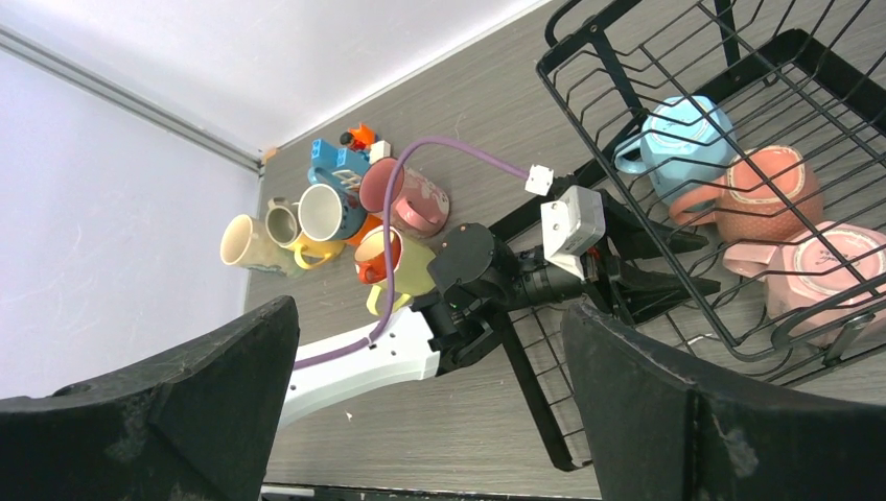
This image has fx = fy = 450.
### To tow the light blue cup at <693, 143> closer to the centre of the photo, which side of it should the rope be tied to, right or left?
left

### If you kept only the pixel columns with index below width / 2, would the light blue cup at <693, 143> still be visible?
no

